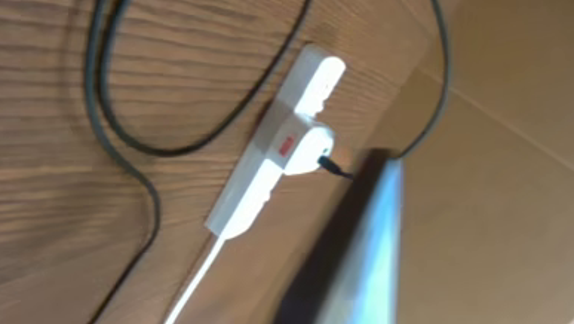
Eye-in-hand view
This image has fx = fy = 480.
Input: hey which is further back, the socket at pixel <275, 144> or pixel <512, 159>
A: pixel <512, 159>
B: the socket at pixel <275, 144>
Output: A
Input: Please compare pixel <48, 241> and pixel <485, 78> and say which is nearer to the camera.
A: pixel <48, 241>
B: pixel <485, 78>
Output: A
Input: Could you check if pixel <184, 23> is closer to the camera than 5.8 inches?
A: Yes
B: No
Output: B
